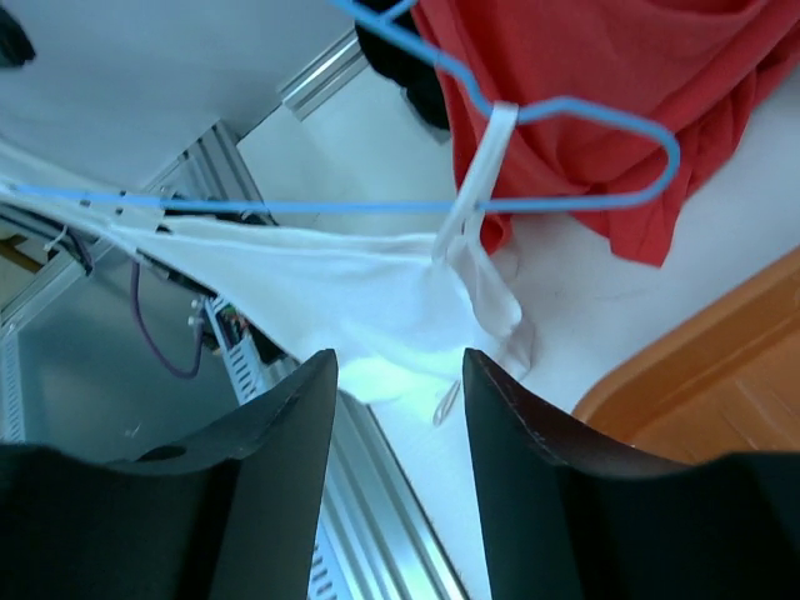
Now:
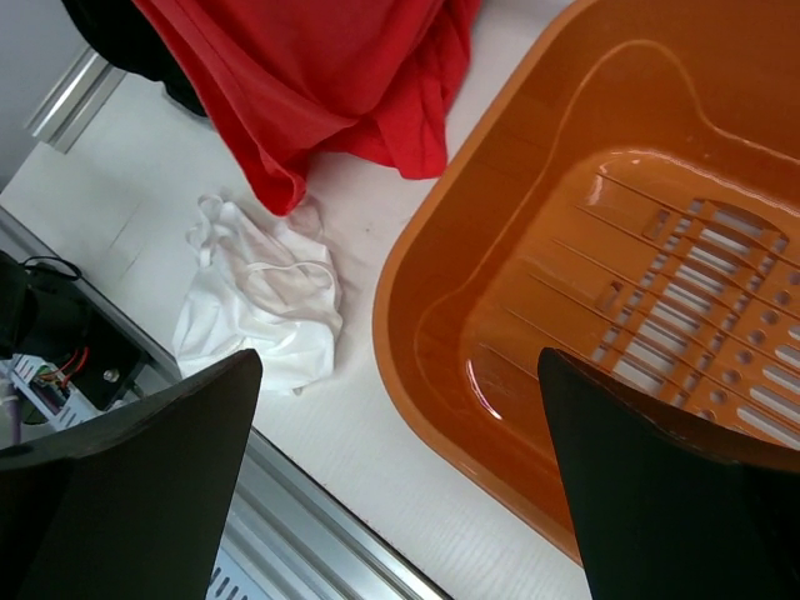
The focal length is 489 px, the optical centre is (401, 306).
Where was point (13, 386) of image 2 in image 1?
[204, 312]
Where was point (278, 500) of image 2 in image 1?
[385, 514]
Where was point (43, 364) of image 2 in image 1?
[230, 303]
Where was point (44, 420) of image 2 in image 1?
[218, 348]
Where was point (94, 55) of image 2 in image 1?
[351, 42]
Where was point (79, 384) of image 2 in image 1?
[252, 333]
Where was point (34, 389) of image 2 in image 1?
[218, 320]
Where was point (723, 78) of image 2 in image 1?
out of view
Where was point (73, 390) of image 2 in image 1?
[246, 336]
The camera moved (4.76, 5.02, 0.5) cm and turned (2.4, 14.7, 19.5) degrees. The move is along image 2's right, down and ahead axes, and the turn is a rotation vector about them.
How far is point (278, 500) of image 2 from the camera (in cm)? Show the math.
Same point in image 1: (385, 514)
Lens distortion: small
Without the rotation = (385, 514) rotated by (-2.4, -14.7, -19.5) degrees = (335, 558)
Parallax in y = 558 - 500 = 58 px
Pixels from centre = 558 - 306 = 252 px
Depth = (focal length * move down - pixels from centre * move ahead) / parallax = (489 * 5.02 - 252 * 0.5) / 58 = (2454.78 - 126) / 58 = 2328.78 / 58 = 40.2 cm
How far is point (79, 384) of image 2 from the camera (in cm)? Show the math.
Same point in image 1: (252, 333)
Lens distortion: small
Without the rotation = (252, 333) rotated by (-2.4, -14.7, -19.5) degrees = (126, 435)
Parallax in y = 435 - 384 = 51 px
Pixels from centre = 435 - 306 = 129 px
Depth = (focal length * move down - pixels from centre * move ahead) / parallax = (489 * 5.02 - 129 * 0.5) / 51 = (2454.78 - 64.5) / 51 = 2390.28 / 51 = 46.9 cm
